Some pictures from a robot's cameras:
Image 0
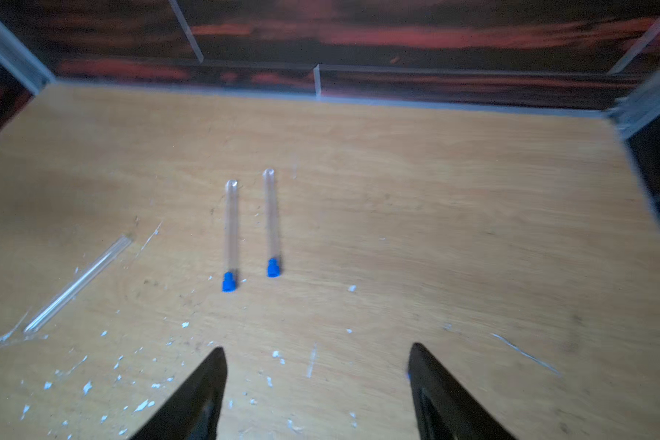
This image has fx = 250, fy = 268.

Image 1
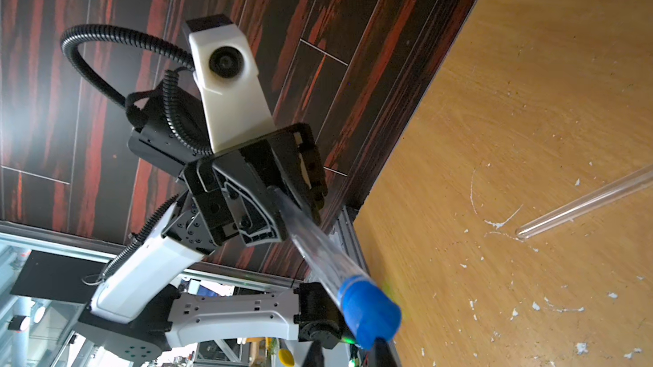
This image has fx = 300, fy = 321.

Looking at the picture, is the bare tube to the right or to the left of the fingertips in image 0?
Left
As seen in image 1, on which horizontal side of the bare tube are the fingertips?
Left
